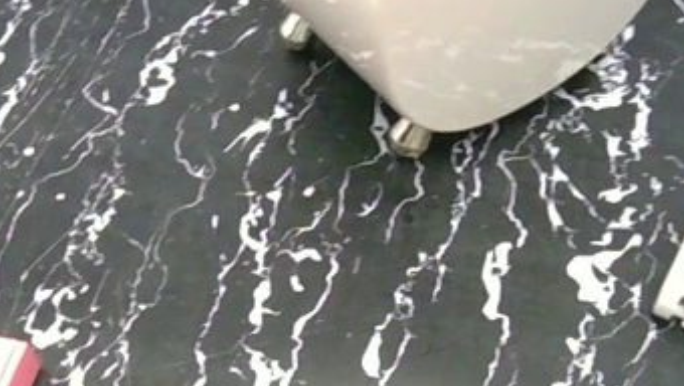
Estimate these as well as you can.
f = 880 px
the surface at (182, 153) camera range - 56.2 cm.
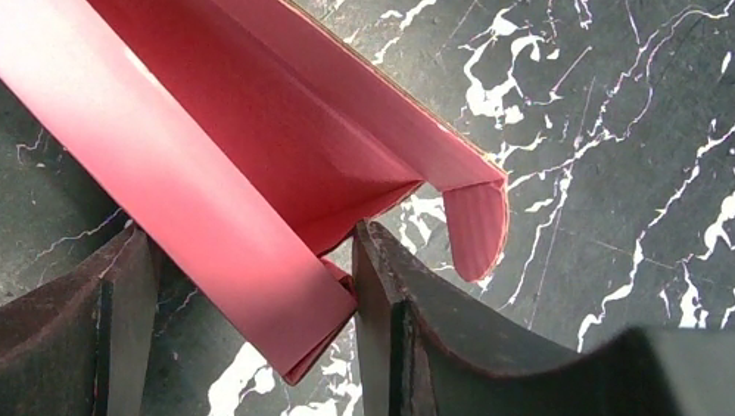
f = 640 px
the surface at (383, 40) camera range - 22.9 cm.
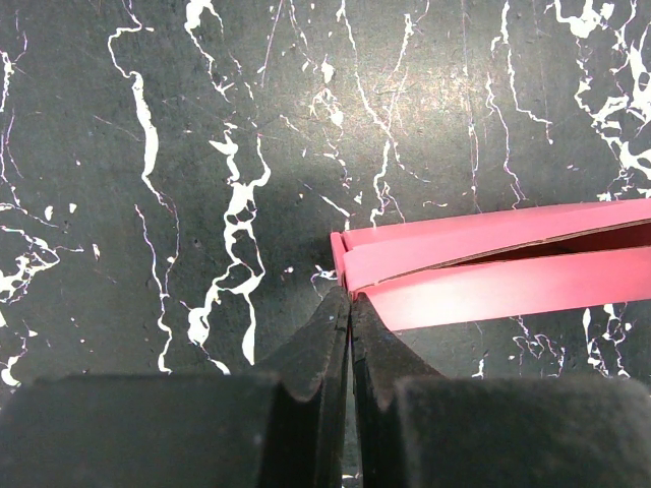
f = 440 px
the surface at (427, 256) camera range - 14.1 cm.
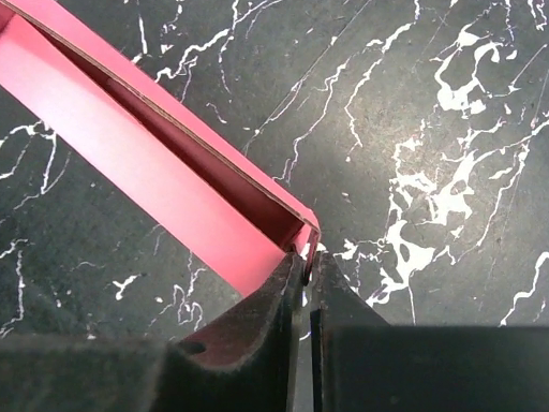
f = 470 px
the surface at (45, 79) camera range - 16.3 cm.
